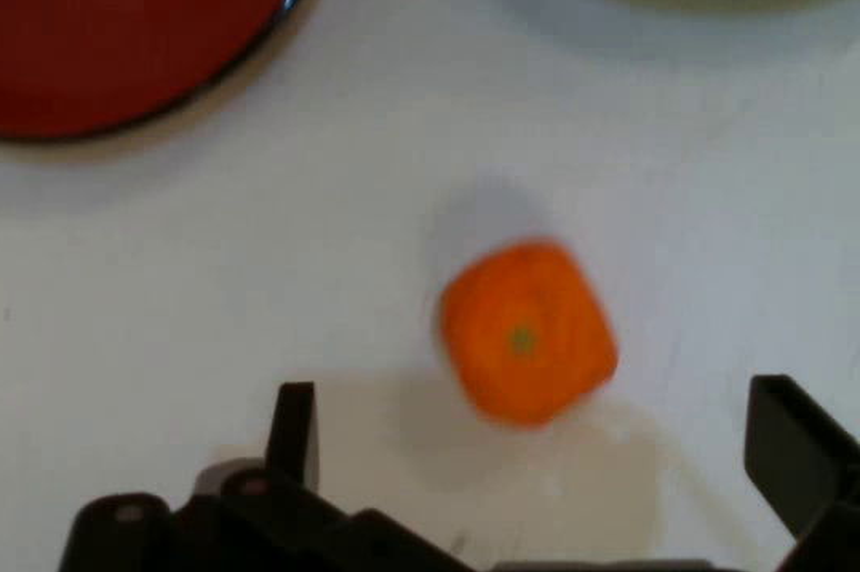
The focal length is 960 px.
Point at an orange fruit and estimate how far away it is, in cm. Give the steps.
Position in the image: (525, 326)
Edges: (456, 368), (595, 299)
Span in the image = sqrt((595 - 456)**2 + (368 - 299)**2) = 155 px
Real span ~ 5.3 cm
Distance from the camera = focal length * real span / span in the image = 960 * 5.3 / 155 = 32.8 cm
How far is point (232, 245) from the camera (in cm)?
38.5
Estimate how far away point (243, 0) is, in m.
0.386
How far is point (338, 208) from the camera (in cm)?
37.9
